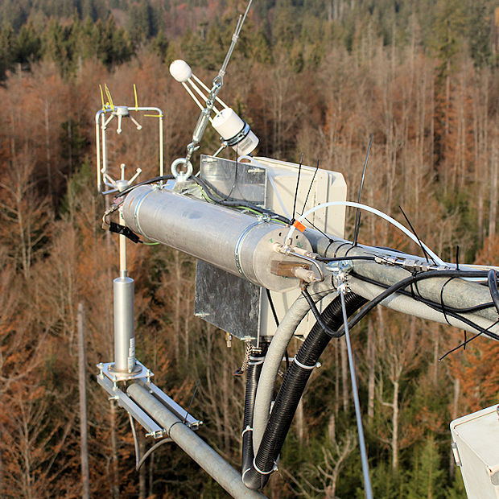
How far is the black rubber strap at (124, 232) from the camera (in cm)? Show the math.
Edges: (109, 226), (143, 242)
Actual span ≈ 25.2 cm
Span in the image = √((143 − 109)² + (242 − 226)²) = 38 px
Focal length ≈ 630 px
Depth = focal length × actual span ÷ span in the image = 630 × 25.2 ÷ 38 = 417.8 cm
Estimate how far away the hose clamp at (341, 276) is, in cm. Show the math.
Edges: (344, 259), (344, 293)
Actual span ≈ 13.6 cm
Span in the image = 293 − 259 = 34 px
Depth = focal length × actual span ÷ span in the image = 630 × 13.6 ÷ 34 = 252.0 cm
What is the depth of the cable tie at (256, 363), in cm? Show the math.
Edges: (247, 363), (263, 360)
Actual span ≈ 9.2 cm
Span in the image = √((263 − 247)² + (363 − 360)²) = 16 px
Depth = focal length × actual span ÷ span in the image = 630 × 9.2 ÷ 16 = 362.2 cm
